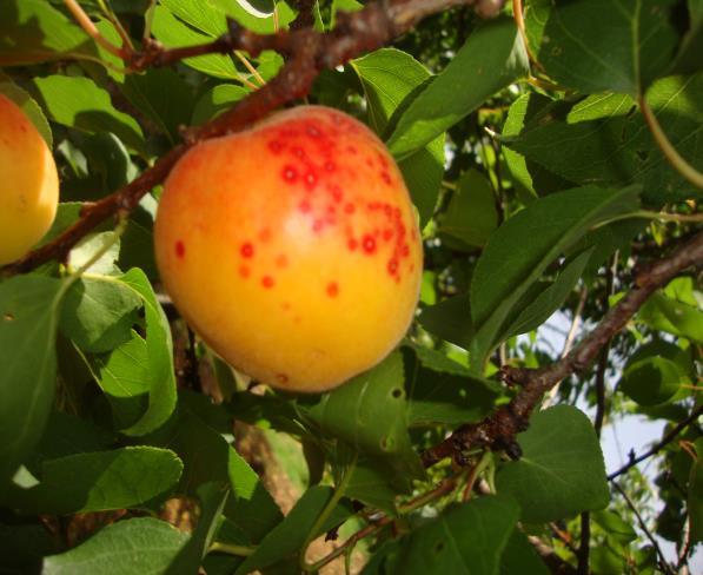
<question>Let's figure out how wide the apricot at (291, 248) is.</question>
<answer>4.5 centimeters</answer>
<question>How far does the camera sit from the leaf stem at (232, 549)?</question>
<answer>24.4 centimeters</answer>
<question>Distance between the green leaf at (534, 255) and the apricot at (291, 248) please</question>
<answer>5.8 centimeters</answer>
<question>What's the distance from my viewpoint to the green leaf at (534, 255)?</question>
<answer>21.4 centimeters</answer>
